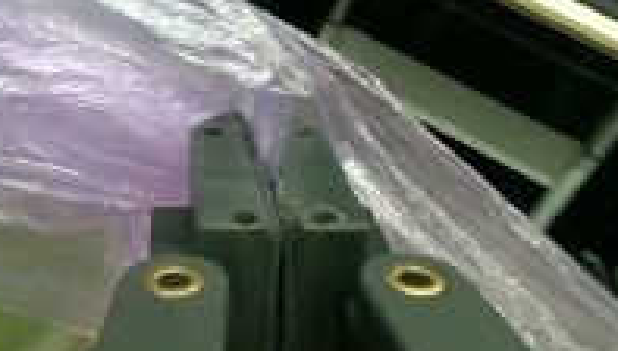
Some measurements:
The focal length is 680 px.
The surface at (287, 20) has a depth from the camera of 78.3 in.
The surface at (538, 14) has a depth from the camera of 55.1 in.
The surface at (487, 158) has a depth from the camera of 85.3 in.
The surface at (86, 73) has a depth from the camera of 4.3 in.
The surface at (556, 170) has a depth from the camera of 77.4 in.
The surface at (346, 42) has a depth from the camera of 76.3 in.
